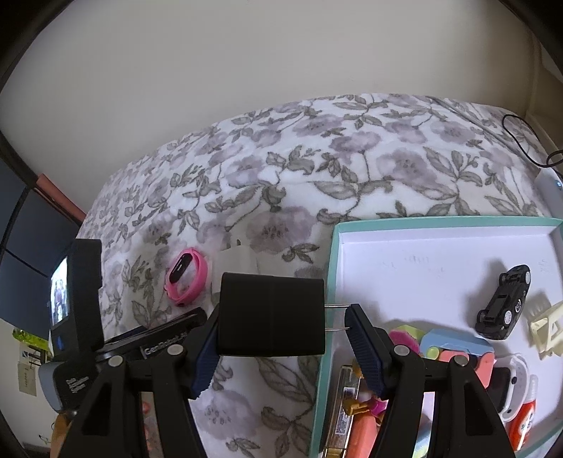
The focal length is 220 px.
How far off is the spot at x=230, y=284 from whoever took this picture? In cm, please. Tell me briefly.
Depth: 10.0 centimeters.

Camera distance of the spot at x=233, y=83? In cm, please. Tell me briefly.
37.4 centimeters or so.

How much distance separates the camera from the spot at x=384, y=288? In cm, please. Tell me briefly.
Estimated at 15.9 centimeters.

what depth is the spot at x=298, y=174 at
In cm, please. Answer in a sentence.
The camera is 26.1 centimeters from the spot at x=298, y=174.

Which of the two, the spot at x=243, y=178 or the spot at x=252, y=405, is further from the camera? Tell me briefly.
The spot at x=243, y=178, I'd say.

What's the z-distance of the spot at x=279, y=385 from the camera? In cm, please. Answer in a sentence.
The depth is 14.6 centimeters.

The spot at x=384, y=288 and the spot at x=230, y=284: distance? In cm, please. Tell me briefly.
~12.5 centimeters

